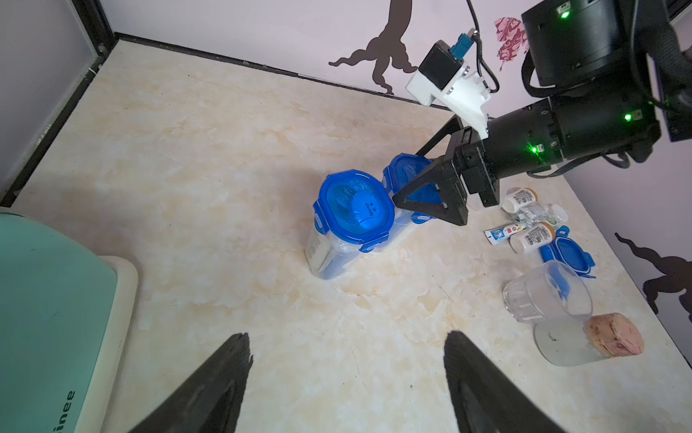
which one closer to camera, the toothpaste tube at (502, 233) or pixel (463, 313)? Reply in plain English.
Out of the toothpaste tube at (502, 233) and pixel (463, 313), closest to the camera is pixel (463, 313).

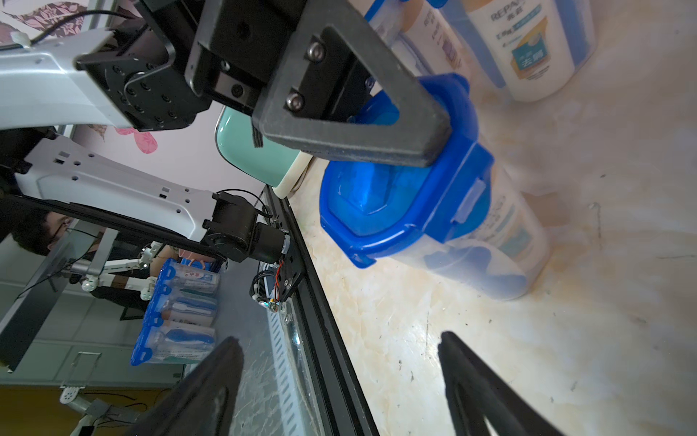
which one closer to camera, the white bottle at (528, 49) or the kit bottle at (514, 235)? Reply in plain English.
Out of the white bottle at (528, 49) and the kit bottle at (514, 235), closest to the camera is the kit bottle.

